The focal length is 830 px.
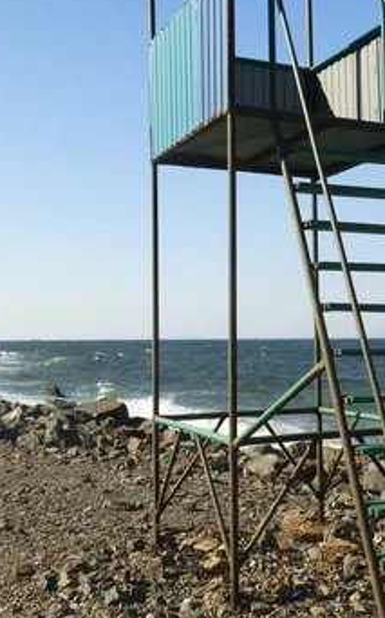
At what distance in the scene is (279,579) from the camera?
22.4 feet

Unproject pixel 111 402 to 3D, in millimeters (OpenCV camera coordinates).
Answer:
(-2009, 2305, 20807)

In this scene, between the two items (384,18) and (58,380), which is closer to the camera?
(384,18)

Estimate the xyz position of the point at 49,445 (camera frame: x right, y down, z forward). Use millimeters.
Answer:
(-2507, 2399, 14840)

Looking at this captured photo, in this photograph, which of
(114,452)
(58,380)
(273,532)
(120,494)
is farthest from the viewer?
(58,380)

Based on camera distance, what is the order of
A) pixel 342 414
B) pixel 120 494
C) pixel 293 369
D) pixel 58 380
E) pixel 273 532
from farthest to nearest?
1. pixel 293 369
2. pixel 58 380
3. pixel 120 494
4. pixel 273 532
5. pixel 342 414

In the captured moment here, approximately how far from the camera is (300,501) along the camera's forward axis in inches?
402

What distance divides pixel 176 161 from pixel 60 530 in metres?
4.09

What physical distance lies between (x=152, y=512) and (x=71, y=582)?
228 cm

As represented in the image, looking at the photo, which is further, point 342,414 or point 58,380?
point 58,380

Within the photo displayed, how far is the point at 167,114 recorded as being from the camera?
8145mm

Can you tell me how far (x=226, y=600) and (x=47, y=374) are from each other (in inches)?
2194

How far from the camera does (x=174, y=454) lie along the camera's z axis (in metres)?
8.46

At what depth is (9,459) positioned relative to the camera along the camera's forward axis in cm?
1325

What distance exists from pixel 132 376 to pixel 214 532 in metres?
49.3

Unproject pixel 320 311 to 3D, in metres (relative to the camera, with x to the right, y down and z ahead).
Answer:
(0.92, 0.02, 5.90)

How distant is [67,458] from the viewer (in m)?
13.6

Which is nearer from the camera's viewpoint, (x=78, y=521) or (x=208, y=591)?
(x=208, y=591)

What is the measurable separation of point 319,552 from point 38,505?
13.0 feet

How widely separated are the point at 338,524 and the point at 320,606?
189 centimetres

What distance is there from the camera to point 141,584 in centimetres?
688

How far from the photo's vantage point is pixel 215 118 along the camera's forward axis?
269 inches

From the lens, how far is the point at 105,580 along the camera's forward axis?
6.95m
